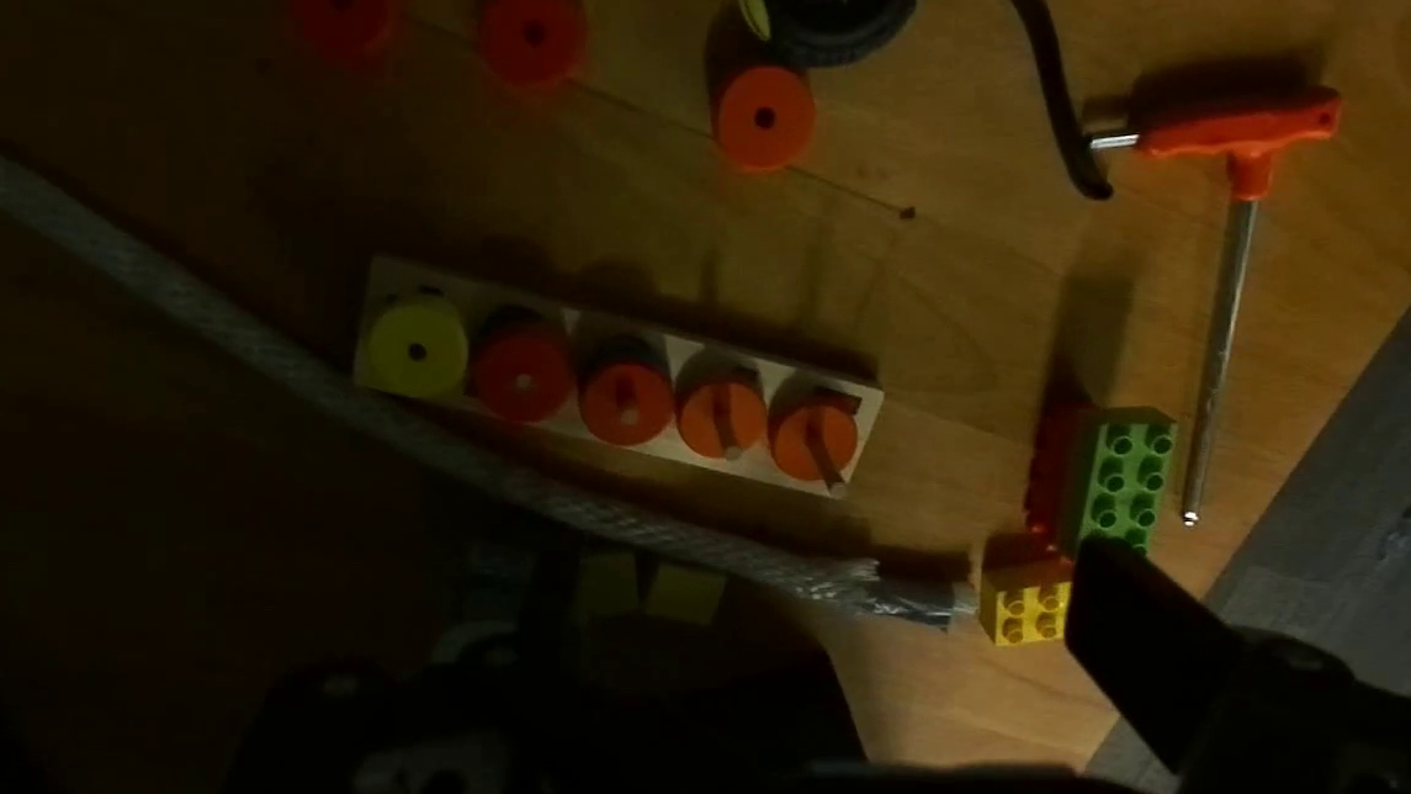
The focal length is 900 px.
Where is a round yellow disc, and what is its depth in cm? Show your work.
Position in the image: (415, 335)
Opposite edges: (367, 347), (467, 347)
Apparent size = 467 − 367 = 100 px
Physical size ≈ 3.7 cm
Depth = focal length × physical size ÷ apparent size = 900 × 3.7 ÷ 100 = 33.3 cm
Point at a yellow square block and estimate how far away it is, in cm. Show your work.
Position in the image: (1023, 601)
Opposite edges: (1021, 566), (1032, 642)
Apparent size = √((1032 − 1021)² + (642 − 566)²) = 77 px
Physical size ≈ 3.7 cm
Depth = focal length × physical size ÷ apparent size = 900 × 3.7 ÷ 77 = 43.2 cm
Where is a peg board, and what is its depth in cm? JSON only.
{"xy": [694, 354], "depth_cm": 36.9}
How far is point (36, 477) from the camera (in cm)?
38.3
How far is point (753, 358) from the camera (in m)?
0.37
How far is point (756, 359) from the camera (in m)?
0.37
